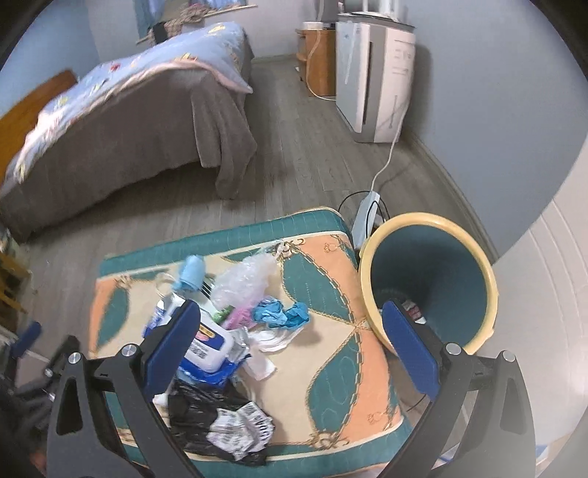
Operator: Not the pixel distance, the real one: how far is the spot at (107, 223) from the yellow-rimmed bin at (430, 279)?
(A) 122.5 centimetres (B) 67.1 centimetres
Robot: (A)
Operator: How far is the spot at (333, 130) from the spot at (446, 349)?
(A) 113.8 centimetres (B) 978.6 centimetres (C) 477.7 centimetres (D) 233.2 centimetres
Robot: (A)
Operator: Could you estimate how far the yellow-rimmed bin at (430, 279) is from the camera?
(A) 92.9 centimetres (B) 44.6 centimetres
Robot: (B)
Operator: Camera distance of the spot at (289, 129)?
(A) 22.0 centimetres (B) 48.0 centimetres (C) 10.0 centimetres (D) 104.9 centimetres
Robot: (D)
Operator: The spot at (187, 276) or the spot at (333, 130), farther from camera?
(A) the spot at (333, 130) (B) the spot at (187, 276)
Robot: (A)
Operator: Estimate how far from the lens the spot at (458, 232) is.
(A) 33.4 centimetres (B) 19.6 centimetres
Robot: (A)
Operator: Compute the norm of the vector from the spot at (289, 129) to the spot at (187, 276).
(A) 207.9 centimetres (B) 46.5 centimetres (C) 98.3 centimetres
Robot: (C)
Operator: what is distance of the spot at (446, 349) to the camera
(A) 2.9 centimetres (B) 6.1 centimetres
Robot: (B)
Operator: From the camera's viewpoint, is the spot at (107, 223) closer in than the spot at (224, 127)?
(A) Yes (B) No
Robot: (B)
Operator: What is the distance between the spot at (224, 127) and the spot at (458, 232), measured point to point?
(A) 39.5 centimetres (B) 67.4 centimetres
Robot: (B)
